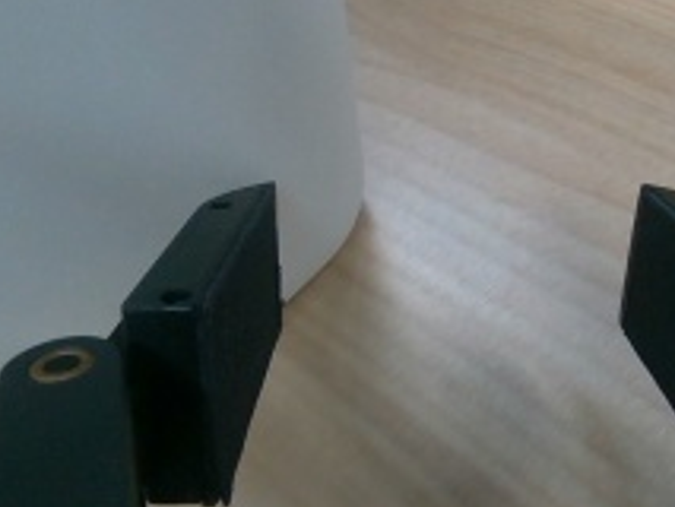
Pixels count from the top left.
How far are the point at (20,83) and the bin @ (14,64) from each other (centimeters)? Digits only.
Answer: 0.2
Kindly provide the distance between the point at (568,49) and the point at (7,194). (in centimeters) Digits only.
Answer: 13.8
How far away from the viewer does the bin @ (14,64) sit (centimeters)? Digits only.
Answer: 7.2
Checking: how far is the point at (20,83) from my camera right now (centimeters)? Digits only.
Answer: 7.4
